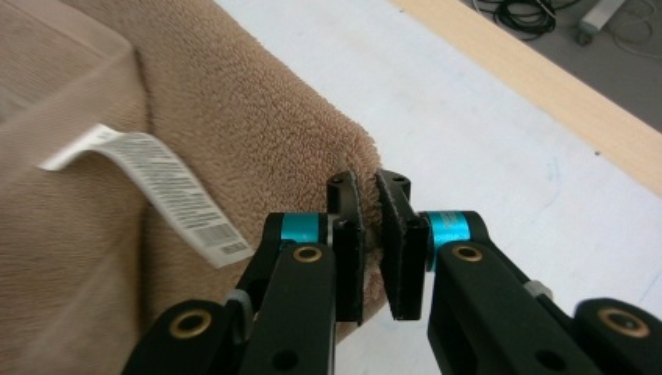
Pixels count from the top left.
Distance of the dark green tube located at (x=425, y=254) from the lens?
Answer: I can't tell, because I don't see any dark green tube.
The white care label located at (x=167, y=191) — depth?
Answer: 15.2 cm
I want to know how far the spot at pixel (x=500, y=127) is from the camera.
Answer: 25.1 cm
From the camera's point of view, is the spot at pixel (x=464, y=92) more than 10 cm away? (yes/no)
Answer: yes
